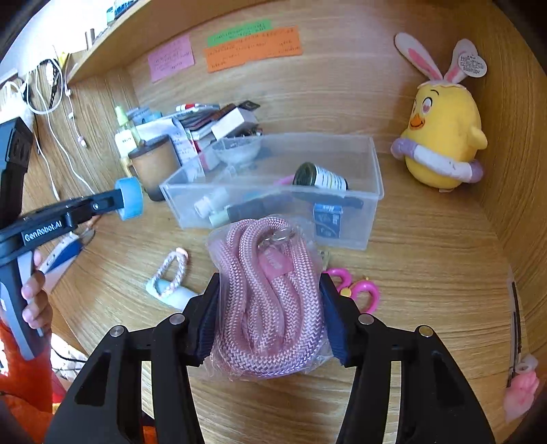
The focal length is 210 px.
From the lens, the bin at pixel (x=373, y=205) is about 16.6 centimetres away.
From the lens, the surface at (x=315, y=276) is about 11.1 centimetres away.
From the lens, the yellow plush chick at pixel (x=441, y=143) is about 19.0 centimetres away.
From the lens, the surface at (x=374, y=249) is about 20.6 centimetres away.
